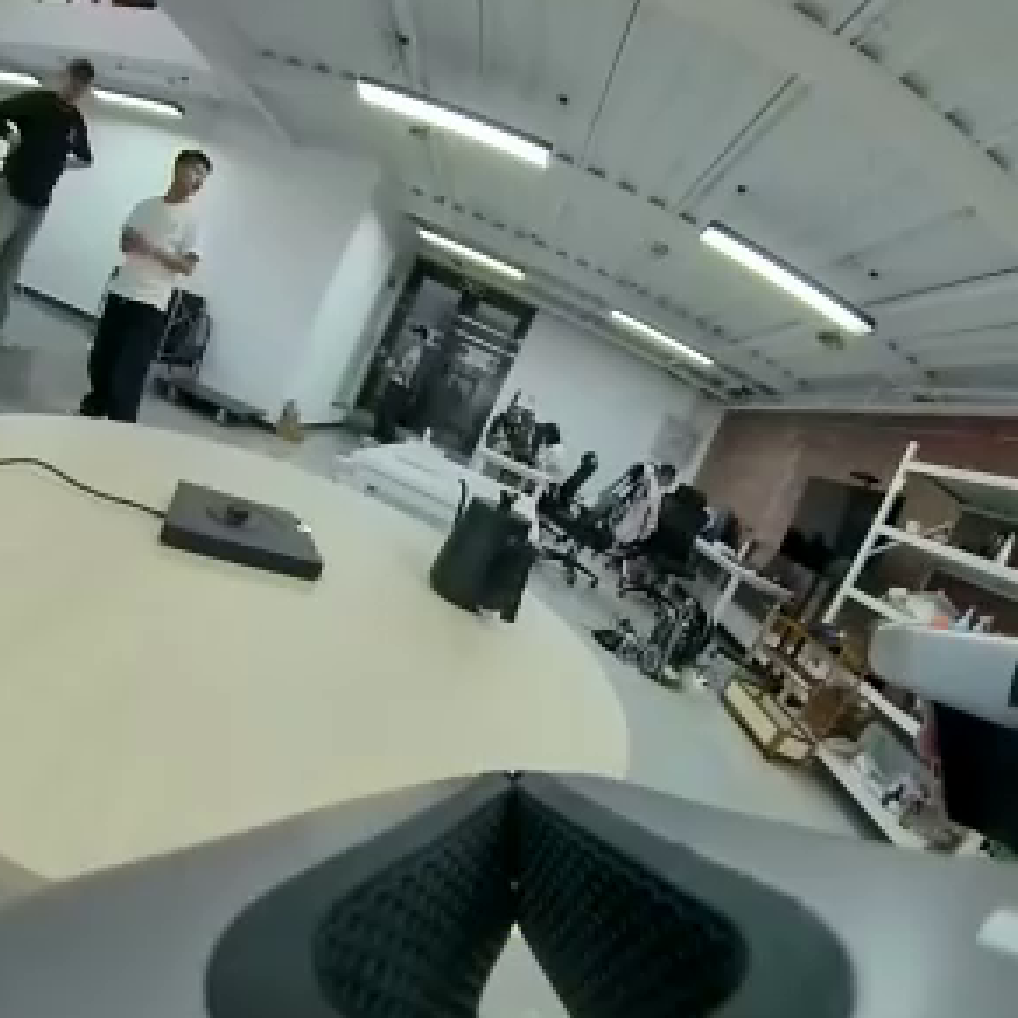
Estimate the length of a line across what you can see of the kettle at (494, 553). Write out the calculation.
Physical size ≈ 13.1 cm
Endpoints: (444, 538), (528, 564)
Apparent size = √((528 − 444)² + (564 − 538)²) = 88 px
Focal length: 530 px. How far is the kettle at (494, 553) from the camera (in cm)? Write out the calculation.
Distance from the camera = focal length × physical size / apparent size = 530 × 13.1 / 88 = 78.9 cm
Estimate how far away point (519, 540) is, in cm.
77.5
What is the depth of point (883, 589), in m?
3.163
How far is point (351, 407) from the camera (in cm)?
612.9
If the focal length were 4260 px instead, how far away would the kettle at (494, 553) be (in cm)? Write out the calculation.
Distance from the camera = focal length × physical size / apparent size = 4260 × 13.1 / 88 = 634.2 cm
